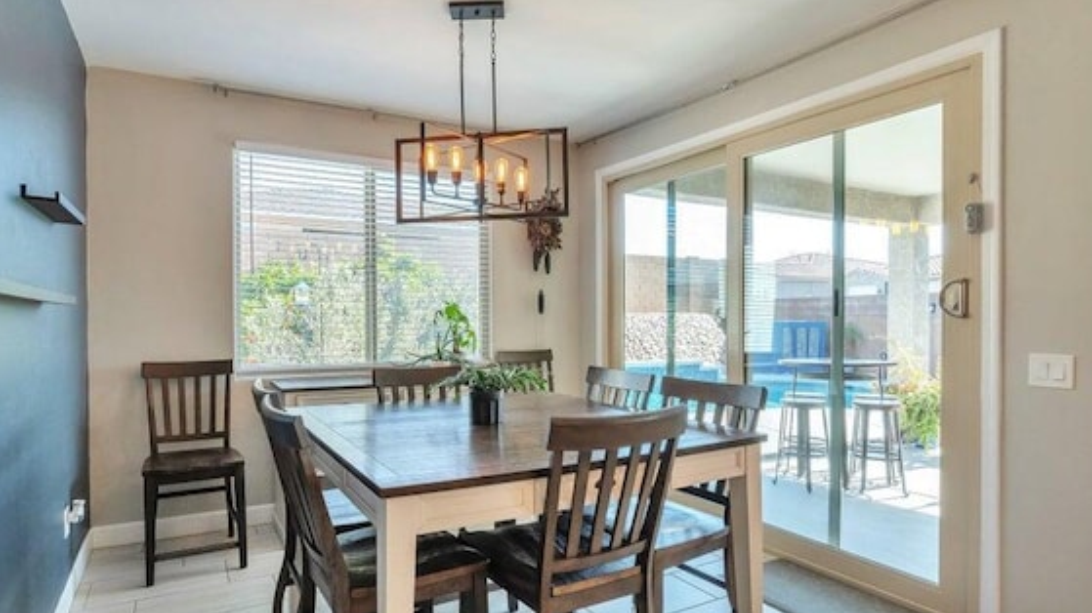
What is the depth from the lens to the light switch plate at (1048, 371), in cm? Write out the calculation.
Opposite edges: (1027, 371), (1074, 371)
Physical span parallel to the image plane ≈ 17.2 cm
Span in pixels = 1074 − 1027 = 47 px
Focal length ≈ 600 px
Depth = focal length × physical span ÷ span in pixels = 600 × 17.2 ÷ 47 = 219.6 cm
